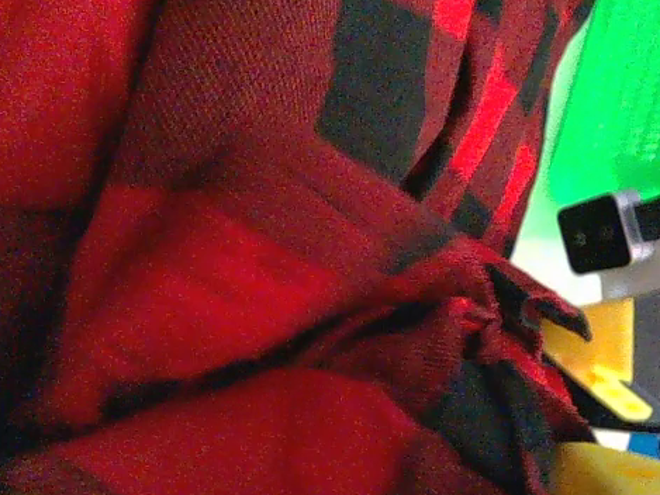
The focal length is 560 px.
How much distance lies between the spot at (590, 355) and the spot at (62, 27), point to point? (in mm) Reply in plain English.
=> About 210 mm, straight-line.
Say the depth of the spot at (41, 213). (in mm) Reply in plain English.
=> Around 89 mm.
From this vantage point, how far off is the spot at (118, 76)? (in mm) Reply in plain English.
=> About 92 mm from the camera.
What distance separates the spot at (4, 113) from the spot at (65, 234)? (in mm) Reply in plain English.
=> My estimate is 22 mm.
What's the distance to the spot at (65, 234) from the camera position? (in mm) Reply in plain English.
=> Around 94 mm.
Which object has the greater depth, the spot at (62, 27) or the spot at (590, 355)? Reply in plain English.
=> Farther: the spot at (590, 355)
